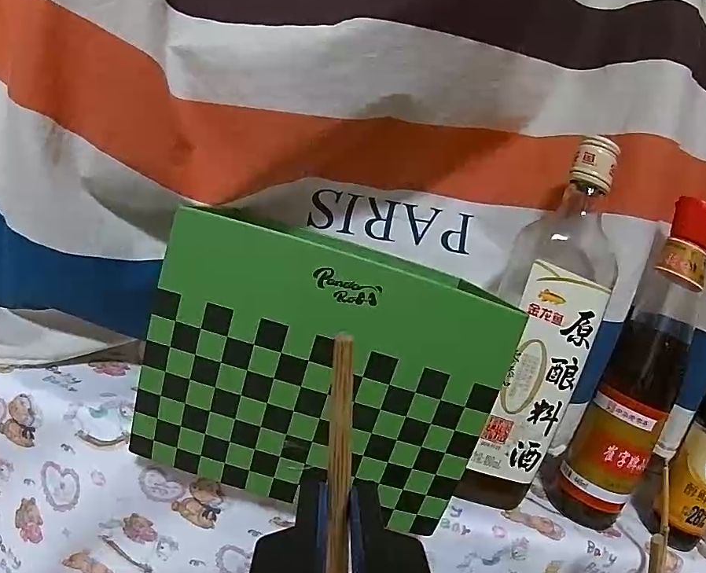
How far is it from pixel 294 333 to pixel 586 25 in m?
0.344

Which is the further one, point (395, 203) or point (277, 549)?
point (395, 203)

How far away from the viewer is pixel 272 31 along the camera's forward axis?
26.8 centimetres

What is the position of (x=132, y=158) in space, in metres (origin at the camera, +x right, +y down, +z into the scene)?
(-0.131, -0.082, 0.264)

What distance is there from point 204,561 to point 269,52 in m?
0.314

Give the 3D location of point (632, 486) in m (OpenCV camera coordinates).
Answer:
(0.212, 0.139, 0.294)

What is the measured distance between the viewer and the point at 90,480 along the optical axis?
24.3 centimetres

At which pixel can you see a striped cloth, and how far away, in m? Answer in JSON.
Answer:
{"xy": [256, 41], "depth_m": 0.268}

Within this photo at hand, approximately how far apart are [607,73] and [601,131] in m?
0.054

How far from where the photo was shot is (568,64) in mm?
336

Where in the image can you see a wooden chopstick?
(340, 442)

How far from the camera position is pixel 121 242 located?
284 mm

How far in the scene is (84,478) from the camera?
0.243 m

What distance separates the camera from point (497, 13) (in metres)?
0.268

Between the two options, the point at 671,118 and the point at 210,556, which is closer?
the point at 210,556

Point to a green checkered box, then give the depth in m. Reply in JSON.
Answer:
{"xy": [256, 316], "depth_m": 0.217}

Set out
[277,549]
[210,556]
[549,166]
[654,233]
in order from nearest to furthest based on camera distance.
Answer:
1. [277,549]
2. [210,556]
3. [654,233]
4. [549,166]

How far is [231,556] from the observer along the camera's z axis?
25.2 centimetres

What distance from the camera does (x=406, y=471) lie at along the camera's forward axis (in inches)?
9.07

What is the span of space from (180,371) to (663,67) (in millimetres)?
387
